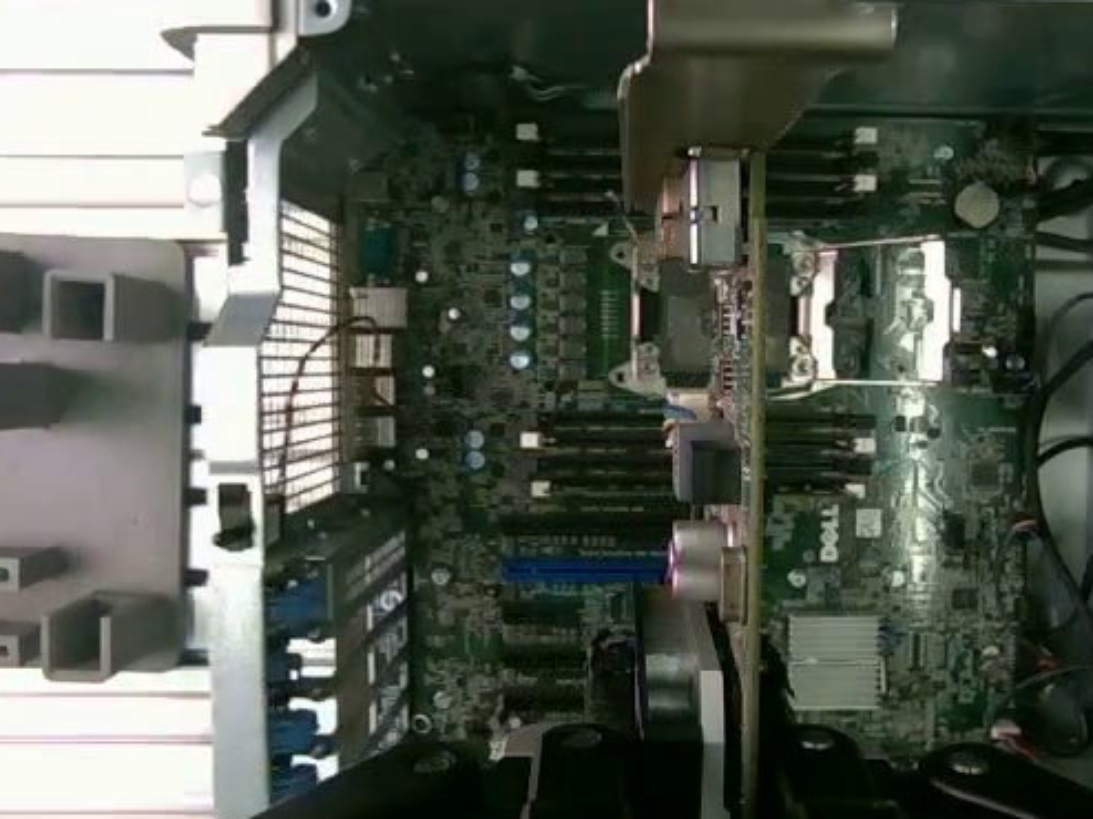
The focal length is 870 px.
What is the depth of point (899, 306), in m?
0.395
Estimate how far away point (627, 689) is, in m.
0.132
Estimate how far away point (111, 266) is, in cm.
40.7
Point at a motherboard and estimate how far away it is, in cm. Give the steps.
Position in the image: (547, 361)
Edges: (357, 423), (1016, 438)
Apparent span = √((1016 − 357)² + (438 − 423)²) = 659 px
Physical span ≈ 29.9 cm
Depth = focal length × physical span ÷ apparent span = 870 × 29.9 ÷ 659 = 39.5 cm
